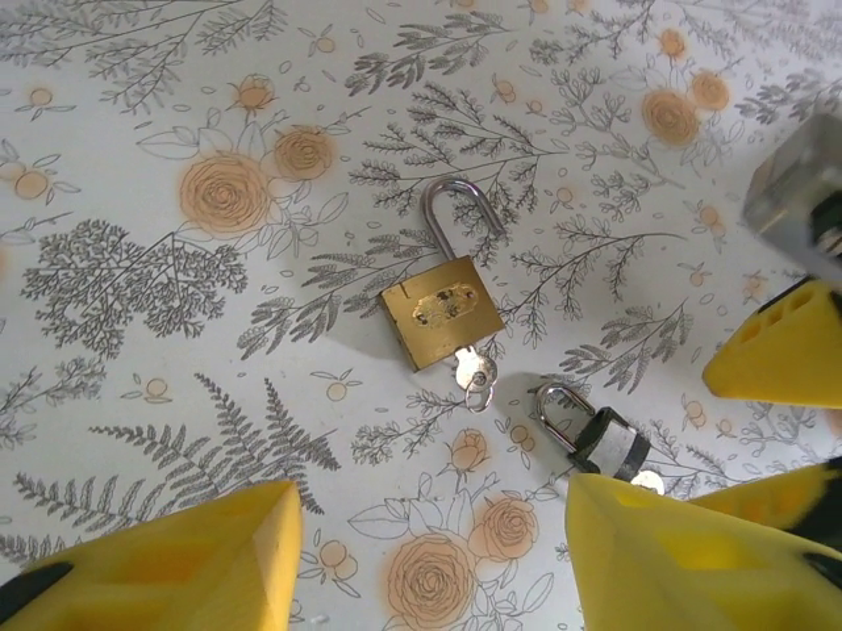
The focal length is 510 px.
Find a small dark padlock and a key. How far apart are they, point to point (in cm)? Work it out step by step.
Small dark padlock: at (609, 447), depth: about 23.5 cm
Key: at (475, 368), depth: about 24.3 cm
Gap in the image plane: about 7.1 cm
Depth gap = 24.3 - 23.5 = 0.8 cm
Distance = sqrt(gap in the image plane^2 + depth gap^2) = sqrt(7.1^2 + 0.8^2) = 7.1 cm
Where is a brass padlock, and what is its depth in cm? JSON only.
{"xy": [442, 309], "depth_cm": 22.8}
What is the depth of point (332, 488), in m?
0.217
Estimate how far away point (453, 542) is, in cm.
22.3
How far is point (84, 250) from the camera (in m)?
0.215
